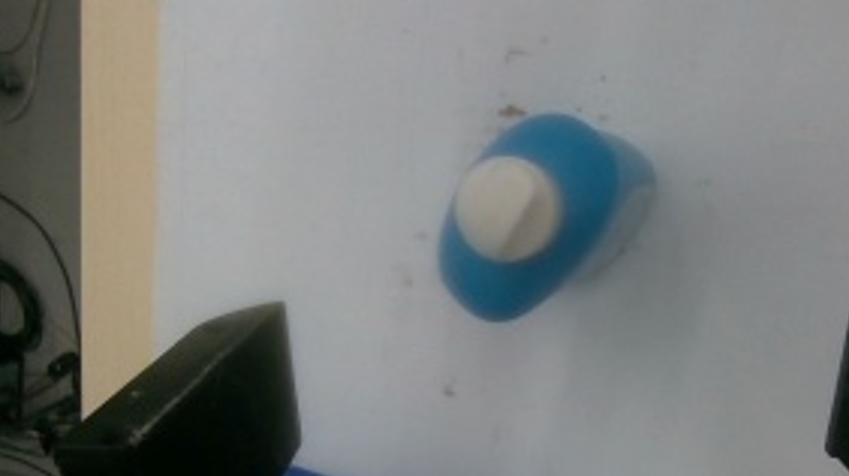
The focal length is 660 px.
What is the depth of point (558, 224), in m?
0.208
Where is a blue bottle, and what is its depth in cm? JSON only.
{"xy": [546, 209], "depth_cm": 20.2}
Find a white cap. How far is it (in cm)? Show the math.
Location: (507, 194)
Edges: (456, 209), (561, 209)
Size in the image = 561 - 456 = 105 px
Real size ≈ 3.3 cm
Depth = focal length * real size / size in the image = 660 * 3.3 / 105 = 20.7 cm
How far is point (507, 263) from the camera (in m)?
0.212
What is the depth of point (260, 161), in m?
0.448
